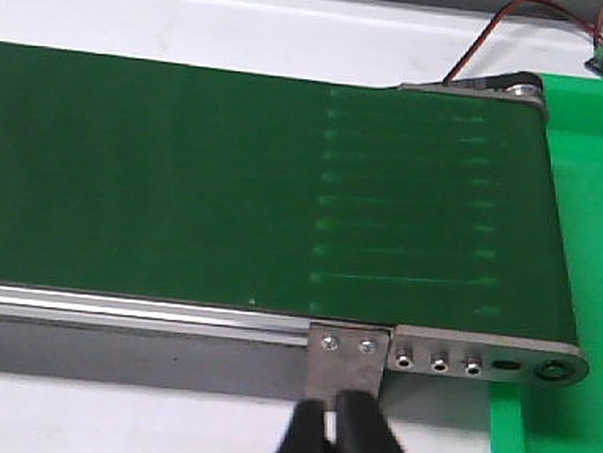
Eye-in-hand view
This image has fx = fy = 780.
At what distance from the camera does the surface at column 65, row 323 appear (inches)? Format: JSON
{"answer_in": 12.6}
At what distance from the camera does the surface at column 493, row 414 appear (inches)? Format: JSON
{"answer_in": 13.1}
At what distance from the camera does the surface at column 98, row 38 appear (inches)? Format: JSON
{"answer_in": 20.8}
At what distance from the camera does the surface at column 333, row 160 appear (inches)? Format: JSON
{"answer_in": 14.5}
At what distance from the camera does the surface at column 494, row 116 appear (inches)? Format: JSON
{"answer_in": 15.5}
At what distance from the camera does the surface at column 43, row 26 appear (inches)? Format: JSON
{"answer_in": 20.9}
